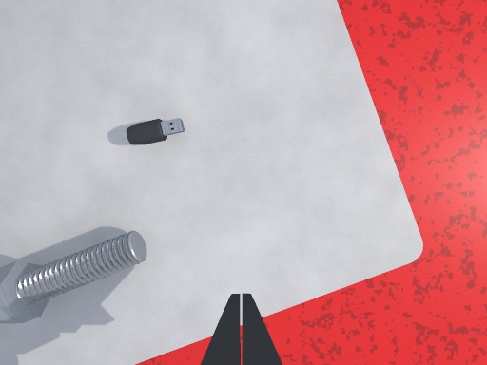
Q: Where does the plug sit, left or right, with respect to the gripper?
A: Left.
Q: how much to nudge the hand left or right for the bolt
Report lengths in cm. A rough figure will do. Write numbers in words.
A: Ten centimetres left.
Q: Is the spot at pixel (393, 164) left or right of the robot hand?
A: Right.
